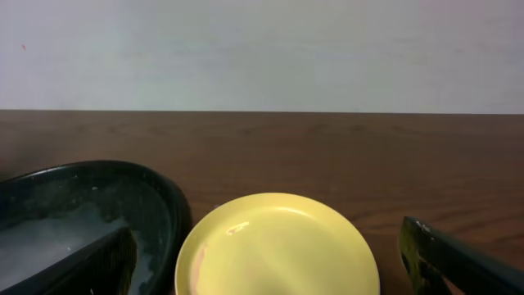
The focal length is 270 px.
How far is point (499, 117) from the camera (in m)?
0.545
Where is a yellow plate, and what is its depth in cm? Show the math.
Position in the image: (273, 245)
Endpoints: (183, 244), (366, 244)
Apparent span = 366 − 183 = 183 px
True span ≈ 18.7 cm
Depth = focal length × true span ÷ apparent span = 270 × 18.7 ÷ 183 = 27.6 cm
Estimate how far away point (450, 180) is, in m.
0.381
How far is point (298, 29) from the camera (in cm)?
53.5
